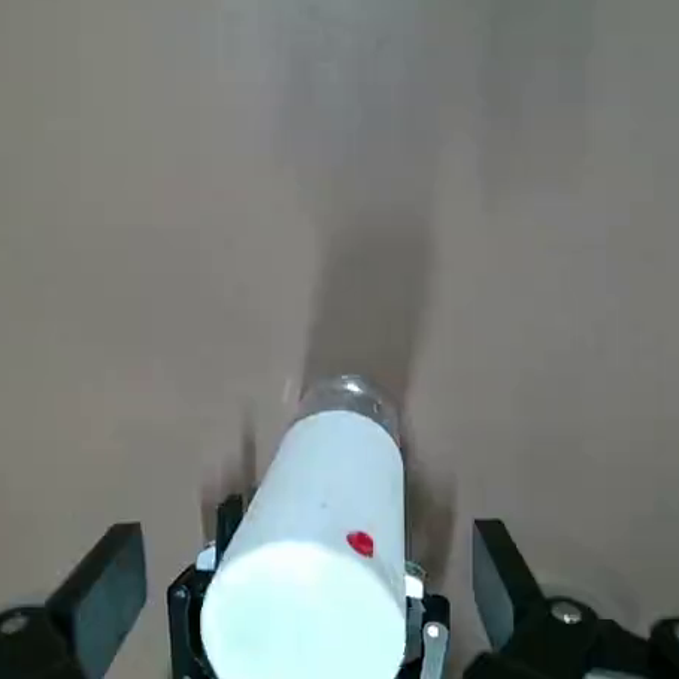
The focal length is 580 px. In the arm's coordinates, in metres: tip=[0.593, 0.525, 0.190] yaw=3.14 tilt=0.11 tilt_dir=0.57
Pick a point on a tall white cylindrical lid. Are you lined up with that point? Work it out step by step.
Tall white cylindrical lid: at (305, 600)
Going straight down, the gripper lands at: (360, 363)
Gap right in the image ≈ -0.003 m
Gap up in the image ≈ -0.023 m
Image right, in the arm's axes = (cos(yaw), sin(yaw)) = (cos(3.14), sin(3.14)) = (-1.000, 0.002)
Image up, in the arm's axes = (-sin(yaw), cos(yaw)) = (-0.002, -1.000)
Move = gap right × image right + gap up × image up = -0.003 × (-1.000, 0.002) + (-0.023) × (-0.002, -1.000) = (0.003, 0.023) m
New position = tip + move = (0.593, 0.525) + (0.003, 0.023) = (0.596, 0.548) m
Length of the move = √(0.003² + 0.023²) = 0.023 m
Lined up (within 0.02 m)? 0.023 ≥ 0.02, so no
